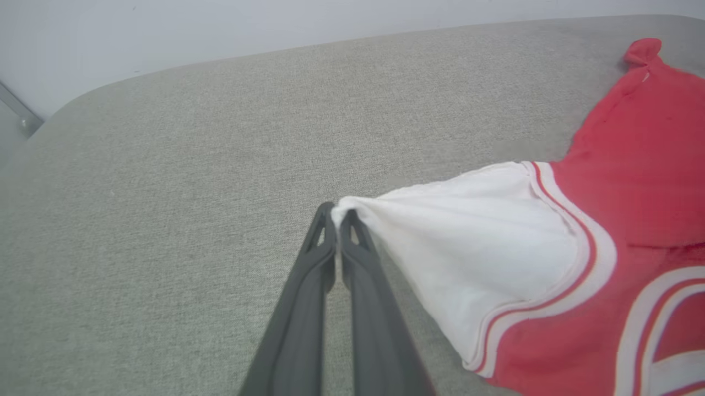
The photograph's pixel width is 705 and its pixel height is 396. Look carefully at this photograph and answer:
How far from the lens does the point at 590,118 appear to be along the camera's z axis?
0.765 ft

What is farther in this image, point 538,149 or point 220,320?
point 538,149

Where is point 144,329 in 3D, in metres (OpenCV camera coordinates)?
(-0.127, 0.086, 0.157)

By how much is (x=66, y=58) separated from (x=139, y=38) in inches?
6.41

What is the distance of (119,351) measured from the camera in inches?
5.92

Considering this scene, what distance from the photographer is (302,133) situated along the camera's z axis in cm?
24.8

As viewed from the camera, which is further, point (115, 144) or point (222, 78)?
point (222, 78)

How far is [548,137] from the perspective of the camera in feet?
0.741

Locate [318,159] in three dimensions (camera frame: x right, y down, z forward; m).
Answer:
(-0.029, -0.024, 0.226)

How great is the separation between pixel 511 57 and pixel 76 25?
0.736 metres

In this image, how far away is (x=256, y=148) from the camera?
240mm

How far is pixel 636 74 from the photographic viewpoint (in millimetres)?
261

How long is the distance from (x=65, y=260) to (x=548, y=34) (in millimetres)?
571

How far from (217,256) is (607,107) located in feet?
1.157

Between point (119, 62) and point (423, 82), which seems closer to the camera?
point (423, 82)

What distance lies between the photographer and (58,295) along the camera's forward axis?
171 millimetres

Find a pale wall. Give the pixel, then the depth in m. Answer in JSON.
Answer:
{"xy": [166, 33], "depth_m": 0.502}

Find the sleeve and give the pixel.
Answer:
(473, 242)

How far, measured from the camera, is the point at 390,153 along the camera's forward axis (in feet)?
0.740
